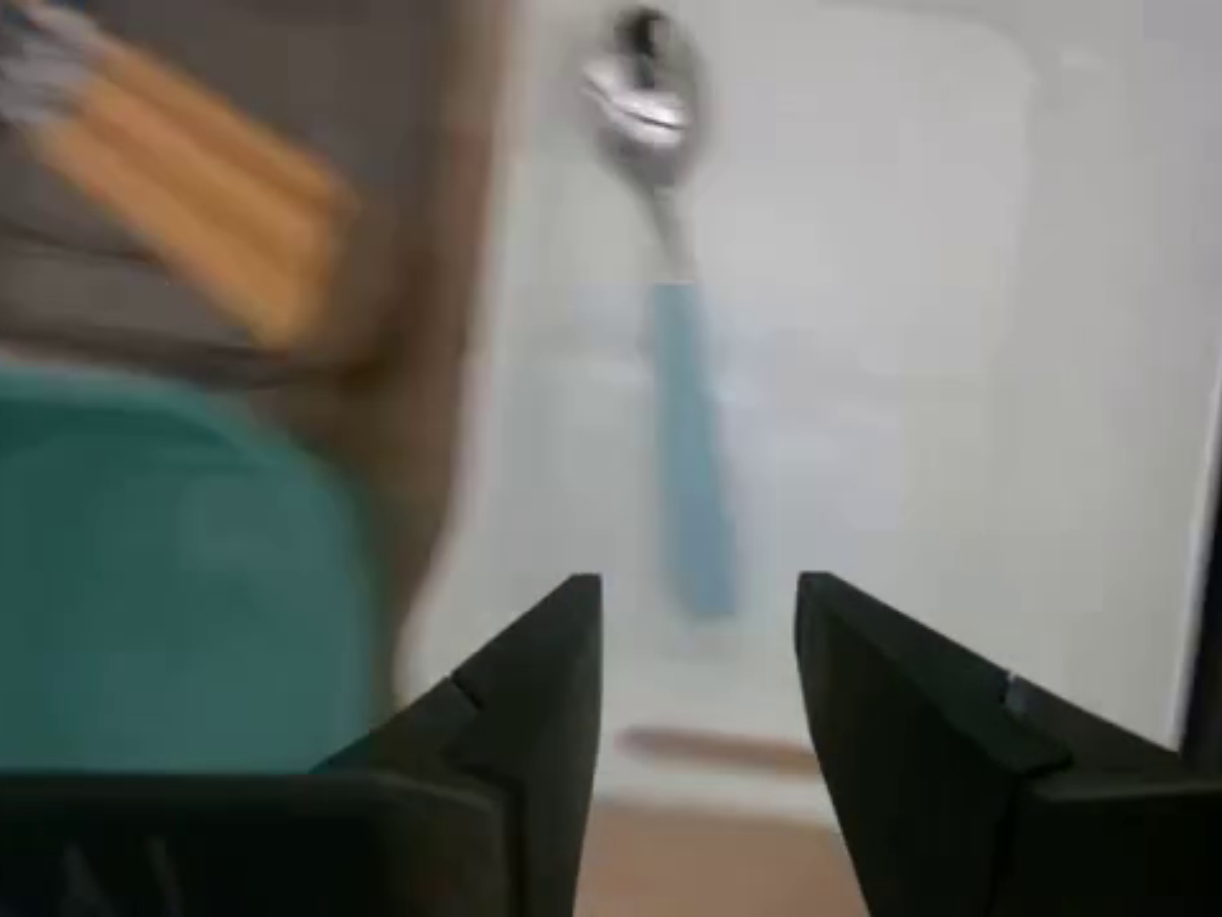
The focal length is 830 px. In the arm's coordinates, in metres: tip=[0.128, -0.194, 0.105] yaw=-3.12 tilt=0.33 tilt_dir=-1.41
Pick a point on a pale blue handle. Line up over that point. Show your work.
Pale blue handle: at (701, 548)
Where the gripper would land: (677, 521)
Gap right in the image ~ 0.007 m
Gap up in the image ~ -0.007 m
Image right, in the arm's axes = (cos(yaw), sin(yaw)) = (cos(-3.12), sin(-3.12)) = (-1.000, -0.022)
Image up, in the arm's axes = (-sin(yaw), cos(yaw)) = (0.022, -1.000)
Move = gap right * image right + gap up * image up = 0.007 * (-1.000, -0.022) + (-0.007) * (0.022, -1.000) = (-0.007, 0.007) m
New position = tip + move = (0.128, -0.194) + (-0.007, 0.007) = (0.121, -0.187) m
Length of the move = sqrt((-0.007)**2 + 0.007**2) = 0.010 m
Already lined up (within 0.02 m)? 0.010 < 0.02, so yes
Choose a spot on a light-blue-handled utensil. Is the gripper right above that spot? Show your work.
Light-blue-handled utensil: at (645, 87)
Where the gripper would land: (677, 521)
Gap right in the image ~ -0.009 m
Gap up in the image ~ 0.112 m
Image right, in the arm's axes = (cos(yaw), sin(yaw)) = (cos(-3.12), sin(-3.12)) = (-1.000, -0.022)
Image up, in the arm's axes = (-sin(yaw), cos(yaw)) = (0.022, -1.000)
Move = gap right * image right + gap up * image up = -0.009 * (-1.000, -0.022) + 0.112 * (0.022, -1.000) = (0.011, -0.112) m
New position = tip + move = (0.128, -0.194) + (0.011, -0.112) = (0.139, -0.306) m
Length of the move = sqrt(0.011**2 + (-0.112)**2) = 0.113 m
Lined up (within 0.02 m)? 0.113 >= 0.02, so no
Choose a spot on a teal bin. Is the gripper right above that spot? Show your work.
Teal bin: at (90, 597)
Where the gripper would land: (677, 521)
Gap right in the image ~ -0.167 m
Gap up in the image ~ -0.022 m
Image right, in the arm's axes = (cos(yaw), sin(yaw)) = (cos(-3.12), sin(-3.12)) = (-1.000, -0.022)
Image up, in the arm's axes = (-sin(yaw), cos(yaw)) = (0.022, -1.000)
Move = gap right * image right + gap up * image up = -0.167 * (-1.000, -0.022) + (-0.022) * (0.022, -1.000) = (0.167, 0.026) m
New position = tip + move = (0.128, -0.194) + (0.167, 0.026) = (0.295, -0.168) m
Length of the move = sqrt(0.167**2 + 0.026**2) = 0.169 m
Lined up (within 0.02 m)? 0.169 >= 0.02, so no
